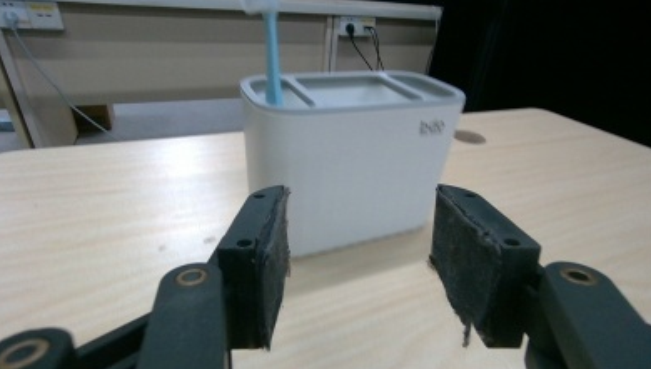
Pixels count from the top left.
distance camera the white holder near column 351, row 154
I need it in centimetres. roughly 22.7 cm
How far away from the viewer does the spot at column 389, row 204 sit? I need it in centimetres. roughly 26.6 cm
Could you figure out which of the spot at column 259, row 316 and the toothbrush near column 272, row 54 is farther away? the toothbrush near column 272, row 54
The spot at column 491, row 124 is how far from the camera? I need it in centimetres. roughly 55.5 cm
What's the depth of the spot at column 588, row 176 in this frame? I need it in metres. roughly 0.417 m
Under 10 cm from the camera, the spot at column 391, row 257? no
